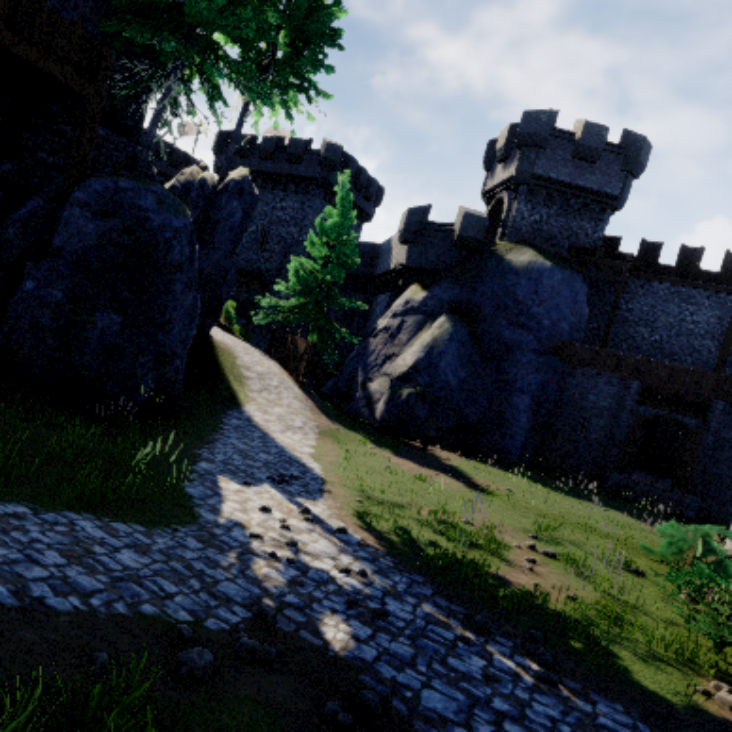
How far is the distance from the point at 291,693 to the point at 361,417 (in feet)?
76.2

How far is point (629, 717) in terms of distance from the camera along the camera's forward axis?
25.9 feet

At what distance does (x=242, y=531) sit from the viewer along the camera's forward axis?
395 inches

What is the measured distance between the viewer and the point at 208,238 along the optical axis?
21.5m

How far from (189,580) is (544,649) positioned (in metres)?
4.96

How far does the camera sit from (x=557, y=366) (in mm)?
29137

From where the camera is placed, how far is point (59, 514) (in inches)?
304

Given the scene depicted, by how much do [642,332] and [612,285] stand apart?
2975 mm

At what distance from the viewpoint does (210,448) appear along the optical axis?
1513 centimetres

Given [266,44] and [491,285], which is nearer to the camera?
[266,44]

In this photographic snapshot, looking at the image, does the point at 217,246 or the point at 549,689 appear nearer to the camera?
the point at 549,689

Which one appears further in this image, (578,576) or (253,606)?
(578,576)

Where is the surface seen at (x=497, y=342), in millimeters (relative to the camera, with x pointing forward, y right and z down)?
(29437, 5860, -1098)

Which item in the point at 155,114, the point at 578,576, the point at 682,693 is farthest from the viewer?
the point at 155,114

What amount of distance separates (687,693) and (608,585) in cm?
428

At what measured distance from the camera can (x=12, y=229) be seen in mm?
14091

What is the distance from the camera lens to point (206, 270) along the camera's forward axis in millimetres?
21656

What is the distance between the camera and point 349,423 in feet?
84.4

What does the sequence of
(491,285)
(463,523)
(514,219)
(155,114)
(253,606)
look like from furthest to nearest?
(514,219)
(491,285)
(155,114)
(463,523)
(253,606)

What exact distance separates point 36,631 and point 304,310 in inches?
1098

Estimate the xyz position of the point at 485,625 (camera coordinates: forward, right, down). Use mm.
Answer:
(9058, 1647, 3741)

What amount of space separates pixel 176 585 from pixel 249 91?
15.5 metres

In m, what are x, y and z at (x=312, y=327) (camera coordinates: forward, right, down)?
(32.22, -3.07, -2.07)
